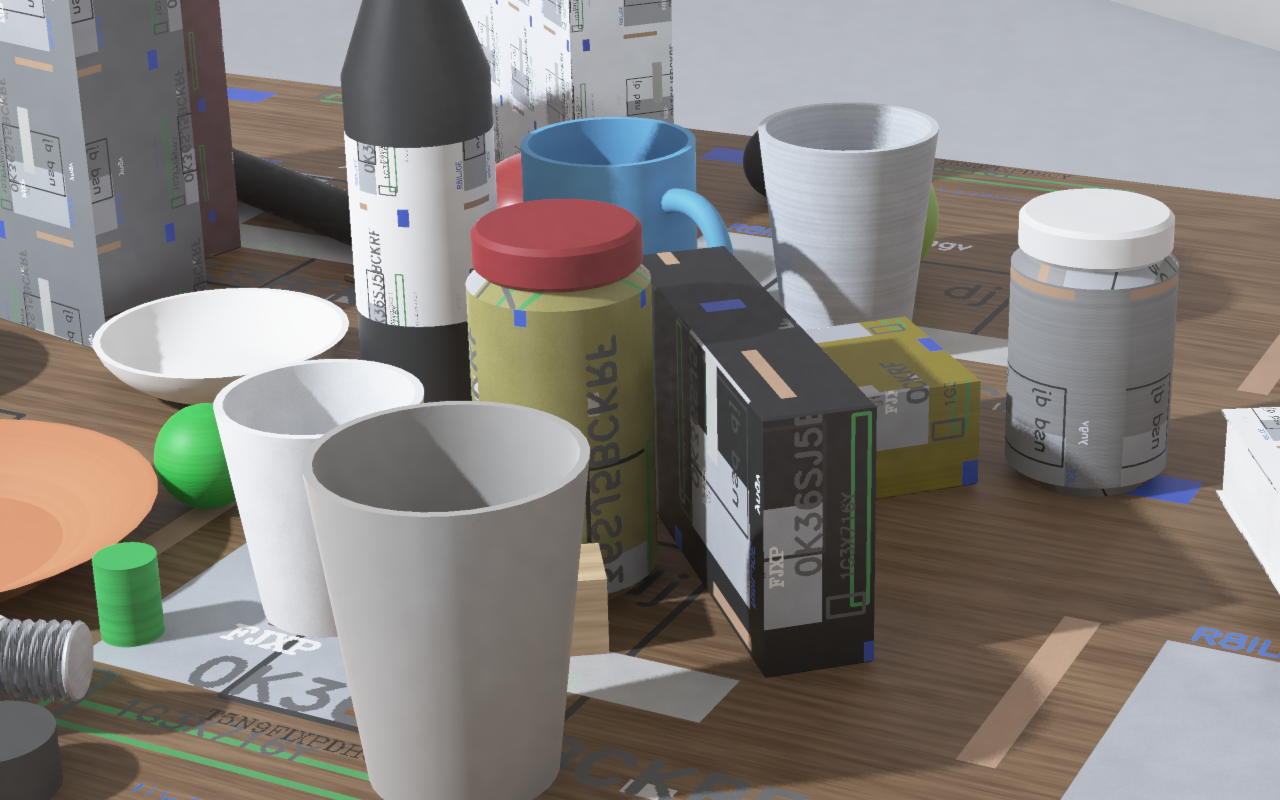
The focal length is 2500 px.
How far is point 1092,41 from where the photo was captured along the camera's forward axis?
4.502 metres

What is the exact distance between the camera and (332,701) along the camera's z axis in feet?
2.654

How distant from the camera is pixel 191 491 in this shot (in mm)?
931

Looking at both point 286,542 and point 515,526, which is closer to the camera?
point 515,526

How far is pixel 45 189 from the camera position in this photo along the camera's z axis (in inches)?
43.06

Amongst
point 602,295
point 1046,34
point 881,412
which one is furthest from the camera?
point 1046,34

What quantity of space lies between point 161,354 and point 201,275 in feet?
0.209

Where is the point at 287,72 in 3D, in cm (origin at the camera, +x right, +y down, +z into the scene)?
(-62.6, -58.1, 444.0)

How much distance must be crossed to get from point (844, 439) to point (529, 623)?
0.131m

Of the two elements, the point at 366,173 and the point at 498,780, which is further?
the point at 366,173

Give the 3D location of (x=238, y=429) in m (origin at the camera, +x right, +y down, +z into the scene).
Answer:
(-0.131, 0.010, 0.819)

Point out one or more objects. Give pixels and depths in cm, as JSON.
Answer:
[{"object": "bowl", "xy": [216, 339], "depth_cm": 109.7}, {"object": "box", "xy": [763, 465], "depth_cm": 78.6}]

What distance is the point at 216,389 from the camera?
3.329 ft

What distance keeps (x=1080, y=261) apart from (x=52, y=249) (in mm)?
465

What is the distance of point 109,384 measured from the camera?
42.12 inches

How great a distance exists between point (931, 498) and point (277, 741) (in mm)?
281

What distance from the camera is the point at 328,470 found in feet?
2.437

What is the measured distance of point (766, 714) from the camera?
2.605ft
